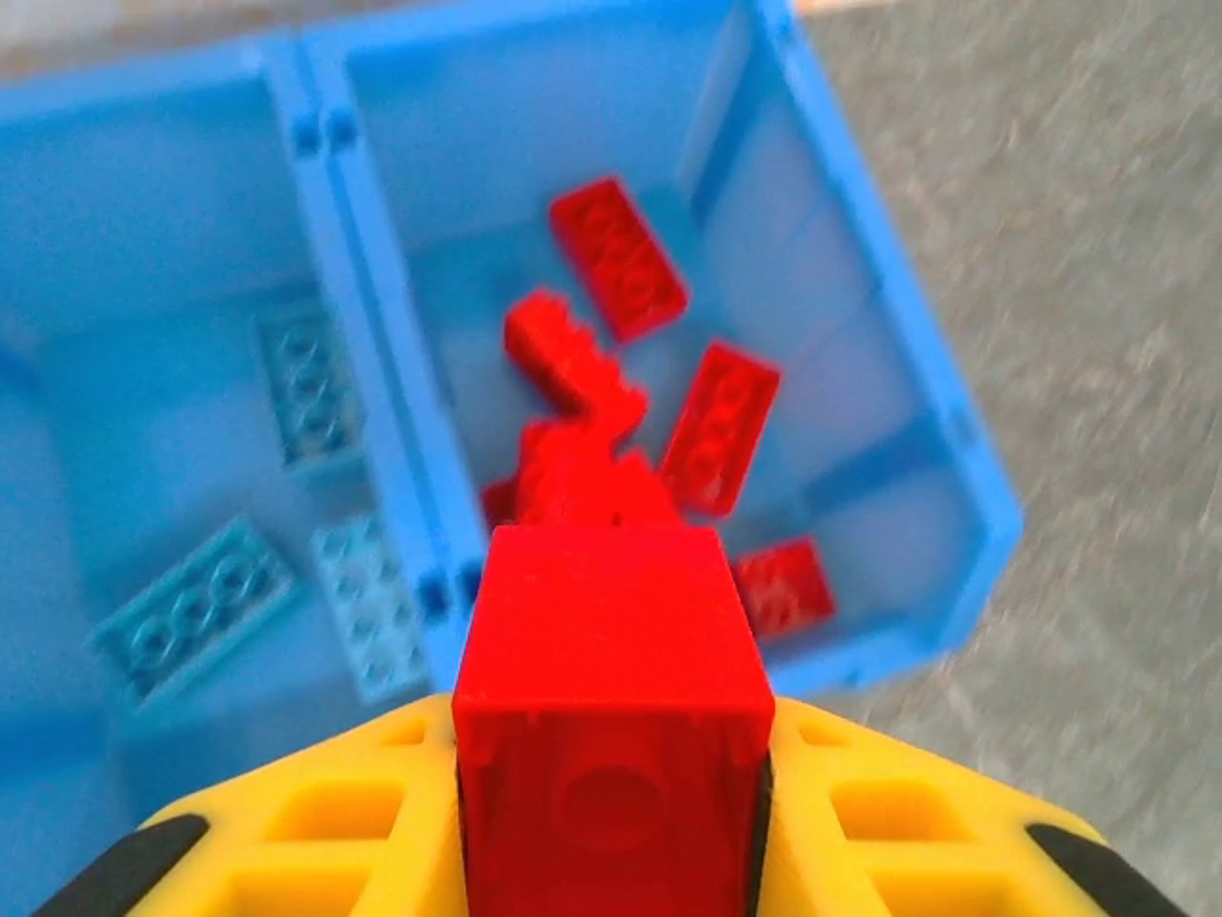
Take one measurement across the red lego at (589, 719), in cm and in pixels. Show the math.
Actual size ≈ 3.0 cm
Opposite edges: (455, 719), (772, 719)
Size in pixels = 772 - 455 = 317 px
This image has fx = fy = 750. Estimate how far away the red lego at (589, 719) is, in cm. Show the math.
Depth = focal length · actual size / size in pixels = 750 · 3.0 / 317 = 7.1 cm
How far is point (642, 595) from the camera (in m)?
0.087
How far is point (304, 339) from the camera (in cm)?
29.5
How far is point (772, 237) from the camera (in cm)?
27.6
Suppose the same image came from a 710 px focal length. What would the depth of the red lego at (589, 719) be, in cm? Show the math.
Depth = focal length · actual size / size in pixels = 710 · 3.0 / 317 = 6.7 cm
